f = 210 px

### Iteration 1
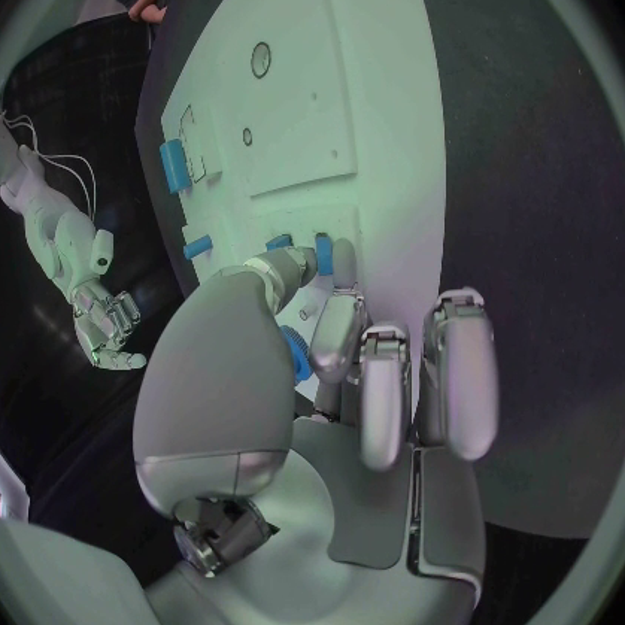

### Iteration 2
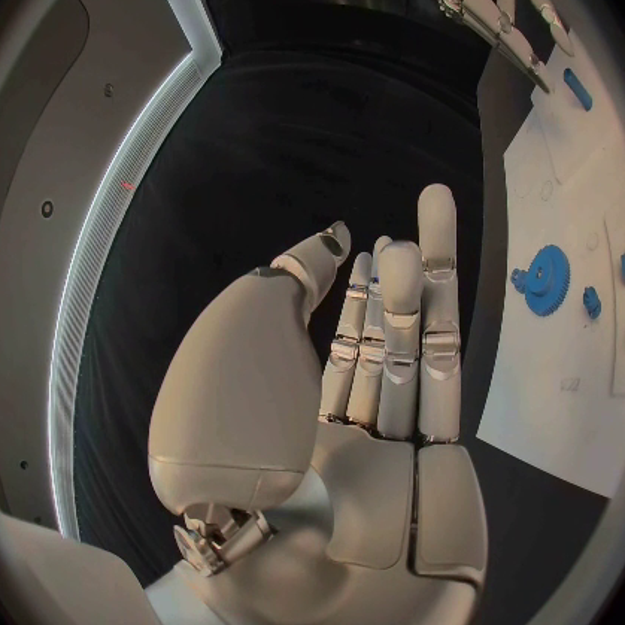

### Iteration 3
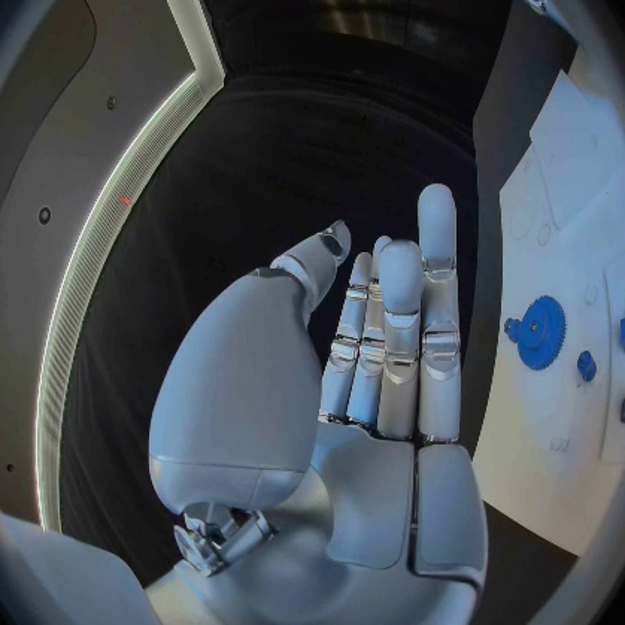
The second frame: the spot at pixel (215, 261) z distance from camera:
63.7 cm
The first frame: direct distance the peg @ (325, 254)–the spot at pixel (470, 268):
8.9 cm
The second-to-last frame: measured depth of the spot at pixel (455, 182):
51.0 cm
